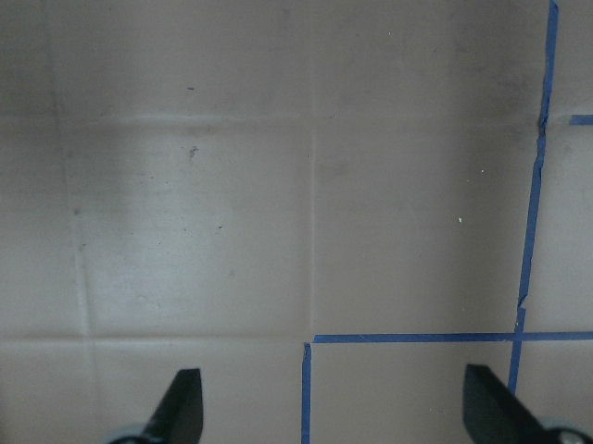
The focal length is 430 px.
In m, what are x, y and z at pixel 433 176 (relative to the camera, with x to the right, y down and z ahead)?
(0.136, -0.044, 0.444)

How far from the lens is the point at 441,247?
1.510 feet

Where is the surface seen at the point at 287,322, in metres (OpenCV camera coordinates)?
(-0.016, 0.115, 0.477)

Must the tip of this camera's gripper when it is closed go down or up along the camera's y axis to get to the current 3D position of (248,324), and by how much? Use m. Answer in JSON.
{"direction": "down", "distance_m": 0.057}

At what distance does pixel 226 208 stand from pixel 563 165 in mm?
353

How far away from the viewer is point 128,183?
1.449 feet

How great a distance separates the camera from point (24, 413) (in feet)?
1.631

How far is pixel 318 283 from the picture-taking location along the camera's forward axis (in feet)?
1.534

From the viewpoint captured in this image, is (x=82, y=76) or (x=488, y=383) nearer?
(x=488, y=383)

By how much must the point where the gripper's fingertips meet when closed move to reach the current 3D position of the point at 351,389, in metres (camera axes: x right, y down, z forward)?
(0.046, 0.138, 0.336)

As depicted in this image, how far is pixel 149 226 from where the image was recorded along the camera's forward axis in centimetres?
45.2

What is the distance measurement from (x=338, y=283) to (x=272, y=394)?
15.5 cm

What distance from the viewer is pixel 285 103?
0.426m

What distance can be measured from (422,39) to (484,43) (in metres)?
0.060

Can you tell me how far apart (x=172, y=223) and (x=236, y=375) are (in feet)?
0.620

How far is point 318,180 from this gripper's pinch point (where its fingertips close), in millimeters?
301

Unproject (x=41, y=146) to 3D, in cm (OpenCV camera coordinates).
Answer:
(-26.4, -7.3, 43.1)

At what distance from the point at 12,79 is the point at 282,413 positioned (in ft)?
1.498

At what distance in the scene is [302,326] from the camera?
478 millimetres

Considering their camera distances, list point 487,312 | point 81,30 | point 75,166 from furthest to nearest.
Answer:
point 487,312
point 75,166
point 81,30

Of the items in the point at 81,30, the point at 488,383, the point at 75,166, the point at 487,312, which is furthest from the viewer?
the point at 487,312

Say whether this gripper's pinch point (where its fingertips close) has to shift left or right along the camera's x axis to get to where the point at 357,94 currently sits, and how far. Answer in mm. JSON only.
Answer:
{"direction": "right", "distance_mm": 44}

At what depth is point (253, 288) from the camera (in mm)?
468

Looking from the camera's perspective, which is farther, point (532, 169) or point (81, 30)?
point (532, 169)

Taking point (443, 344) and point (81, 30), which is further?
point (443, 344)

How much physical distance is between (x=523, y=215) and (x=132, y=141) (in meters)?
0.413

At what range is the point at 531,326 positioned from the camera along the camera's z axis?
482 mm
